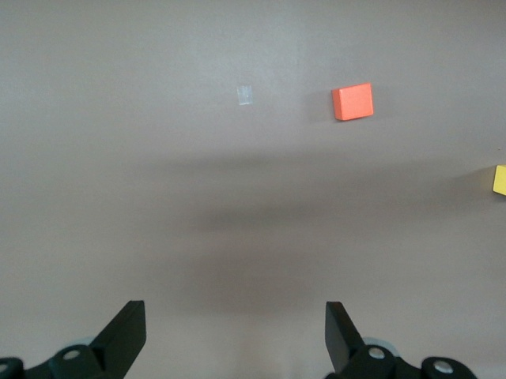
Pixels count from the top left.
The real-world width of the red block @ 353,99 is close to 6cm.
